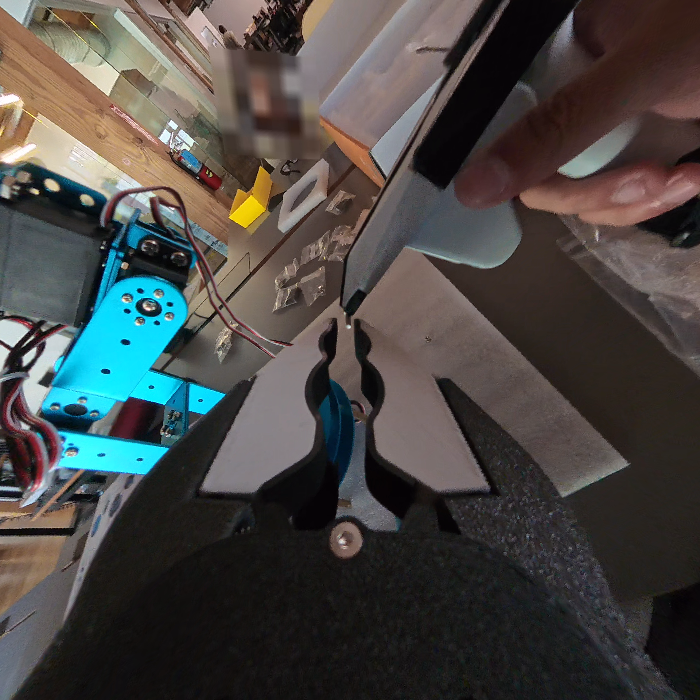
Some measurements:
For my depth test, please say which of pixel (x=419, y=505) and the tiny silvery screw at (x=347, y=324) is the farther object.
tiny silvery screw at (x=347, y=324)
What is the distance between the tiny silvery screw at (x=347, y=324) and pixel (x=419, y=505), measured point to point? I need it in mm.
94
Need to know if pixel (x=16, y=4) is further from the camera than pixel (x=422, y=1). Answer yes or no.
Yes.
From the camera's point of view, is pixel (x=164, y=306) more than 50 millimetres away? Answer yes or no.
Yes.
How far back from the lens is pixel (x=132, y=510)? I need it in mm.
60
